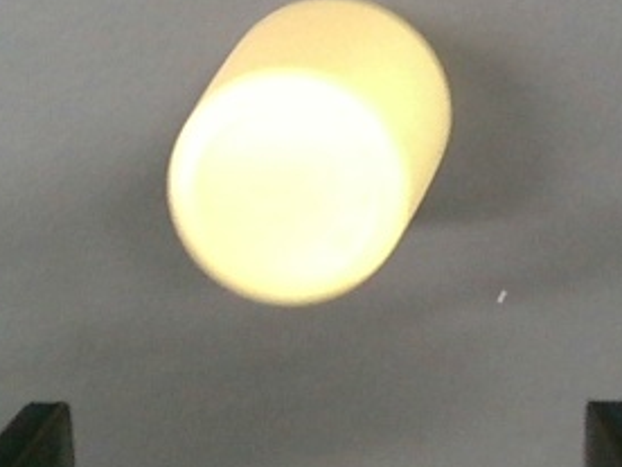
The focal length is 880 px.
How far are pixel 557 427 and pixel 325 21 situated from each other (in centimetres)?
16.6

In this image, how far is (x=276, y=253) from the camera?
206 mm

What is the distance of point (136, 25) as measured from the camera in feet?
0.914

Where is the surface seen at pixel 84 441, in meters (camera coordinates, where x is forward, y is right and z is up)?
(0.331, -0.081, -0.074)

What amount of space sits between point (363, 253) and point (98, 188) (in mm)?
127

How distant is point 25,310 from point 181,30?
11.4cm

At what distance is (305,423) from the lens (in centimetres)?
32.0

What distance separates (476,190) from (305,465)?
0.389 feet

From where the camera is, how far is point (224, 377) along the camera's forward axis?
31.7cm

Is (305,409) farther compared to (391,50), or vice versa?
(305,409)

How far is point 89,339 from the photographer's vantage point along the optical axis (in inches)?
12.50

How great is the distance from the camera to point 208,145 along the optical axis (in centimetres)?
19.9

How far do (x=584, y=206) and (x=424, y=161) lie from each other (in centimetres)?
8.2

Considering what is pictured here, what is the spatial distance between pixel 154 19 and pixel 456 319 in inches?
5.58

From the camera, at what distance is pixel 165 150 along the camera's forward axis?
0.292 meters

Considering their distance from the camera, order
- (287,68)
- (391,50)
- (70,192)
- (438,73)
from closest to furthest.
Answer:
(287,68) < (391,50) < (438,73) < (70,192)

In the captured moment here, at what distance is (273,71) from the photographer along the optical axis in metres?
0.199

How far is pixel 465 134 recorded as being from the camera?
279 mm

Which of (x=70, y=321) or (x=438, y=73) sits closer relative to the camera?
(x=438, y=73)

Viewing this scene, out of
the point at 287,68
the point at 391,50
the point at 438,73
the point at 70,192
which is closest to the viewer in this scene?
the point at 287,68

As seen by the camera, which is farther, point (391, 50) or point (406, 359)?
point (406, 359)

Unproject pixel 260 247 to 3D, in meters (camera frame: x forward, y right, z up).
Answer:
(0.205, -0.011, -0.003)

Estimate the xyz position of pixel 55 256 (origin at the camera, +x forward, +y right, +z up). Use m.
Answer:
(0.308, -0.087, -0.007)
